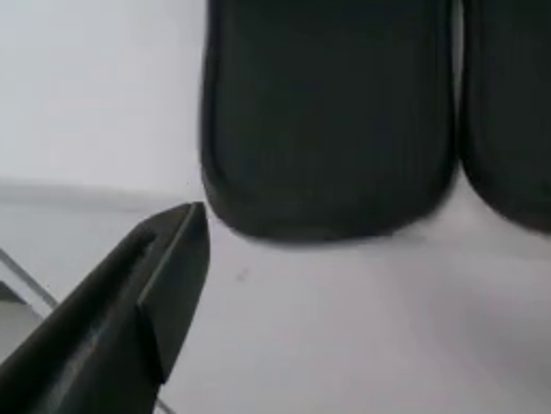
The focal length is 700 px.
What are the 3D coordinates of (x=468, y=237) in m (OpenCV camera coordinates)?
(0.058, 0.009, 0.203)

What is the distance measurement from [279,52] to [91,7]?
0.08 meters

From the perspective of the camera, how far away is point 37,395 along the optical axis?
9.1cm

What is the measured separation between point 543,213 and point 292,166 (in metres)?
0.07

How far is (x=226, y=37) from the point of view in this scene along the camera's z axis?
8.89 inches

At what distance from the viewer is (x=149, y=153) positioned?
0.22 m

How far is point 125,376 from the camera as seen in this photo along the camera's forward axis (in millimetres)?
99

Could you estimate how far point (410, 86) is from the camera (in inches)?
8.03

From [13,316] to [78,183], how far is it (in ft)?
3.33

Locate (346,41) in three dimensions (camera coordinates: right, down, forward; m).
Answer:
(0.022, -0.050, 0.217)

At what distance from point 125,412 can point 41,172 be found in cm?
14.3

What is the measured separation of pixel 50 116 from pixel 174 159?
4.4cm

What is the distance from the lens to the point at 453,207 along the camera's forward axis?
20.0cm

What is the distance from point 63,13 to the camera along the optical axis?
26.5 centimetres

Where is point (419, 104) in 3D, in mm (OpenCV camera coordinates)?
(42, -30, 200)

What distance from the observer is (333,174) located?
193 mm

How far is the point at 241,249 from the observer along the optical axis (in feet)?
0.79
